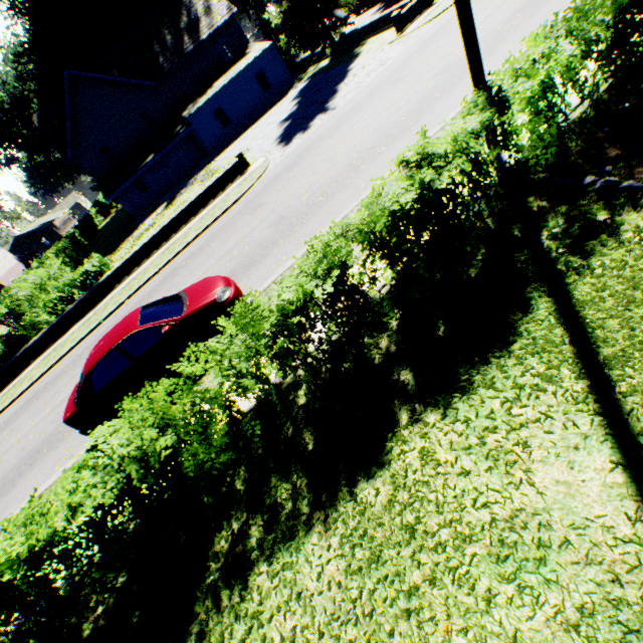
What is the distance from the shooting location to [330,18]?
24375 millimetres

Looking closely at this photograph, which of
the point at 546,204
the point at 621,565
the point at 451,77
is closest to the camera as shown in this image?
the point at 621,565

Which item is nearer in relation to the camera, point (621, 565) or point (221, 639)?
point (621, 565)

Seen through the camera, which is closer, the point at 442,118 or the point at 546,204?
the point at 546,204

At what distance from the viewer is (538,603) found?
2631 millimetres

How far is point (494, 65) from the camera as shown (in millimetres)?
9352

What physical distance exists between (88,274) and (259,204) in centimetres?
1130

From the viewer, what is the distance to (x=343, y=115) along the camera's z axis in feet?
48.3

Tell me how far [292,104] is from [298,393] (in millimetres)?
25272

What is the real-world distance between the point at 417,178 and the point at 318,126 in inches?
552

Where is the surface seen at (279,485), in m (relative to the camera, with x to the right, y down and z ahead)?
(-0.59, 2.33, 4.55)

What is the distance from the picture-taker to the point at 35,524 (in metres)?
4.00

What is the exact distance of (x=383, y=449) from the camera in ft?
13.4

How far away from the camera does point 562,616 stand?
2.50m

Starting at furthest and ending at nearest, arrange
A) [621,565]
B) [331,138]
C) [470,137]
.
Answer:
[331,138], [470,137], [621,565]

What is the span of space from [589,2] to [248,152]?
66.7ft

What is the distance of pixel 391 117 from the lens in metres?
11.3

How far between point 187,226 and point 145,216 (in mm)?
16040

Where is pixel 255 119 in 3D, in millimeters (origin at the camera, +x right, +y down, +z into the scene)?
(-6169, -18979, 30141)

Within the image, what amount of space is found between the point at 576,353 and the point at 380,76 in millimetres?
16794

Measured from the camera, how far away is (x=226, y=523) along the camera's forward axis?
462cm

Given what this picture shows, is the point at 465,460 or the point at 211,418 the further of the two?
the point at 211,418

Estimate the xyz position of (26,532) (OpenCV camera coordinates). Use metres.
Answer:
(-3.90, 2.80, 4.25)
